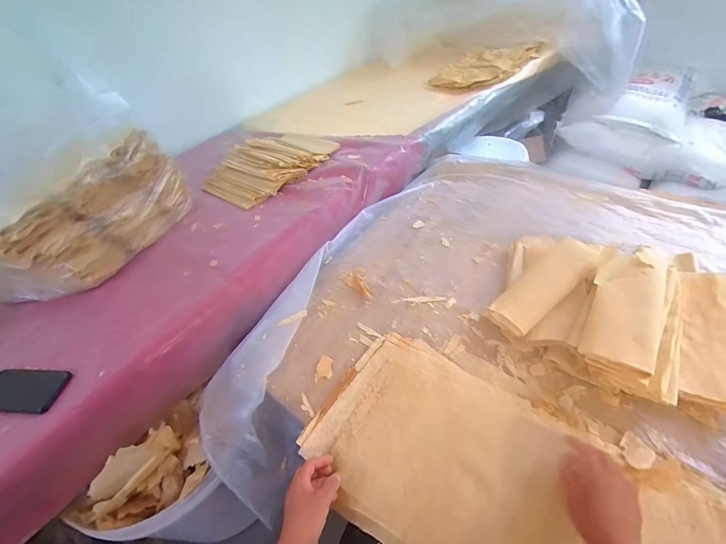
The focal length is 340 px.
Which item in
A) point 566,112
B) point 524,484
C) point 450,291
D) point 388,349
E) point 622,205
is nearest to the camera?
point 524,484

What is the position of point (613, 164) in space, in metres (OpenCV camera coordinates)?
(1.116, -0.477, 1.517)

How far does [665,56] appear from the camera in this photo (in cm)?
186.0

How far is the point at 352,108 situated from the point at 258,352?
1.037 m

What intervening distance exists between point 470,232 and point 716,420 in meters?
0.578

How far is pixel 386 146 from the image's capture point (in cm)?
104.2

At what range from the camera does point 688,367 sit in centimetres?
57.3

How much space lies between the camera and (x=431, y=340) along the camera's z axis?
71.7cm

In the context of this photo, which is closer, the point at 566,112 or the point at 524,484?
the point at 524,484

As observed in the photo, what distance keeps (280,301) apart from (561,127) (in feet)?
5.192

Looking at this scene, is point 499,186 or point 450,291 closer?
point 450,291

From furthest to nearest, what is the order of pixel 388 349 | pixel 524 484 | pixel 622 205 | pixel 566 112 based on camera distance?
pixel 566 112
pixel 622 205
pixel 388 349
pixel 524 484

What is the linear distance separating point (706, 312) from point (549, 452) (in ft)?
1.347

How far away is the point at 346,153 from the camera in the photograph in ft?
3.463

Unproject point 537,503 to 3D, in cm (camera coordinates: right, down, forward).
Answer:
(25.2, 33.4, 49.1)

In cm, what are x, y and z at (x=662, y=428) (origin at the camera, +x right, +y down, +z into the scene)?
(48.2, 25.3, 54.8)

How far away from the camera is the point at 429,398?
613 mm

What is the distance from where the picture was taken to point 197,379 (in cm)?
75.1

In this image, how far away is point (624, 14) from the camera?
1296mm

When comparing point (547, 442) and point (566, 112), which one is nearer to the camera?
point (547, 442)

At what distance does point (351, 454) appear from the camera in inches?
22.78

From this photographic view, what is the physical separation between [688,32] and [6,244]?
2.903 metres

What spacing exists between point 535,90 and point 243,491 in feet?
6.402
